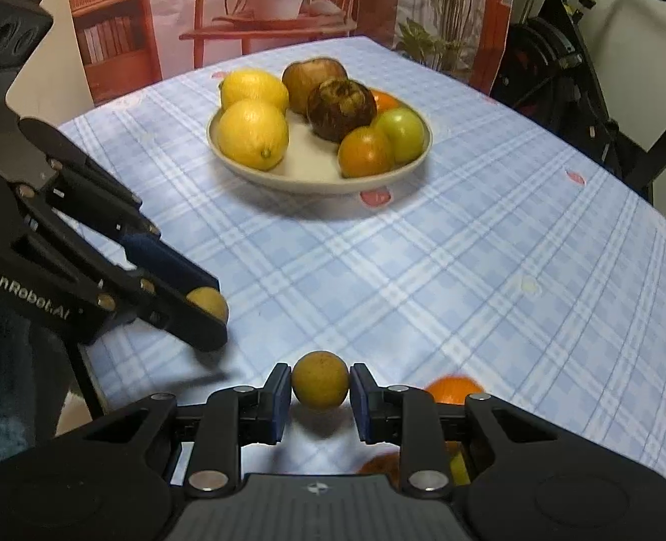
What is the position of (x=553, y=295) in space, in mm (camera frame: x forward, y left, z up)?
(241, -161, -17)

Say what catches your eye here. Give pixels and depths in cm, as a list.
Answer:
- exercise bike [545, 53]: 91.1 cm

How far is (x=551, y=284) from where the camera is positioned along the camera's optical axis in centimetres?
24.8

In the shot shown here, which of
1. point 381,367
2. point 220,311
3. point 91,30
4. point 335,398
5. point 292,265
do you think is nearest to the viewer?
point 335,398

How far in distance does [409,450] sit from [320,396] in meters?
0.071

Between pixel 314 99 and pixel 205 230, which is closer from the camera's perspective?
pixel 205 230

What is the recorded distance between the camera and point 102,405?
16.9 cm

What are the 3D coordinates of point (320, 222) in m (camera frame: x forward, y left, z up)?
(0.271, 0.009, 0.034)

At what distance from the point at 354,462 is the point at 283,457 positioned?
34mm

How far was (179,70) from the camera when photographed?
2.741 feet

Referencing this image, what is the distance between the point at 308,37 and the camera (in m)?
0.875

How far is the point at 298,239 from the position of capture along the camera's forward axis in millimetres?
259

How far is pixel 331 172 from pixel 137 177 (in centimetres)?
17.2

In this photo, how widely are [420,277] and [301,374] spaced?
0.132 metres

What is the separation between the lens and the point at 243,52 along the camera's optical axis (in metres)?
0.861

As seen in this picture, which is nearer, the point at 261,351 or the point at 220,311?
the point at 220,311

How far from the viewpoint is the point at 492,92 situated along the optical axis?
1.197 metres

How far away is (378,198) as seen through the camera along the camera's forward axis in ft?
0.960
